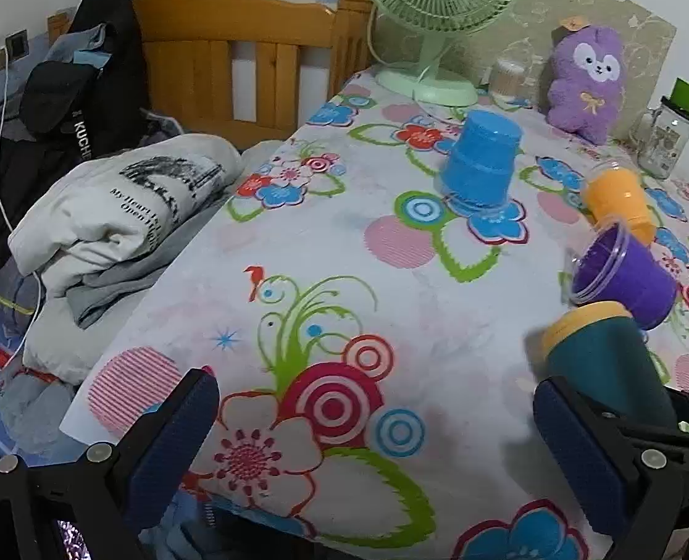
purple plush toy in frame: yes
foreground pick, pixel (647,115) vs pixel (494,515): pixel (494,515)
measured depth of pixel (393,297): 255 millimetres
